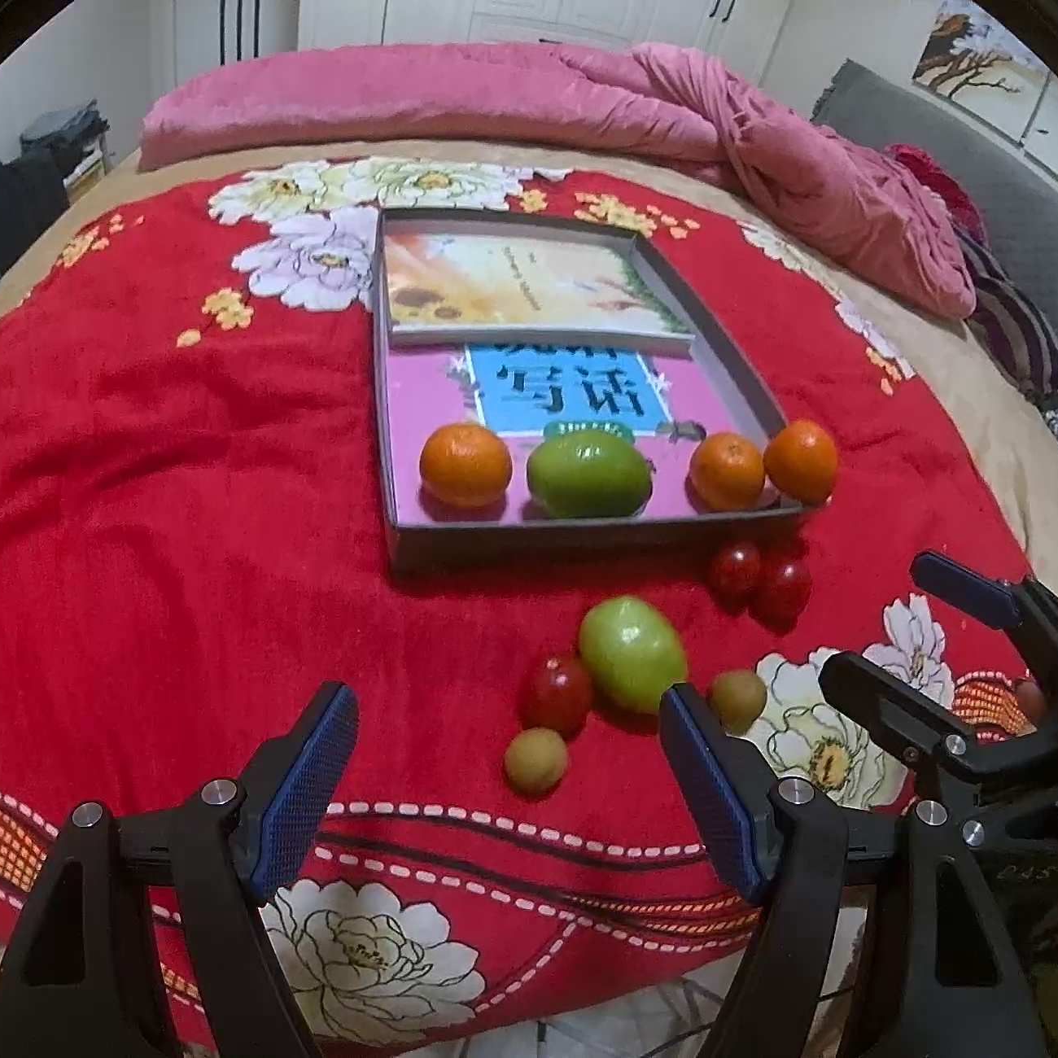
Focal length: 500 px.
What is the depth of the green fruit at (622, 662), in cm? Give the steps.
Physical size ≈ 3.9 cm
Edges: (598, 691), (662, 615)
Size in the image = √((662 - 598)² + (691 - 615)²) = 99 px
Distance from the camera = focal length · physical size / size in the image = 500 · 3.9 / 99 = 19.7 cm
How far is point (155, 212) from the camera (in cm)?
30.9
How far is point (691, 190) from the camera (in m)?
0.564
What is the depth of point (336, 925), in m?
0.139
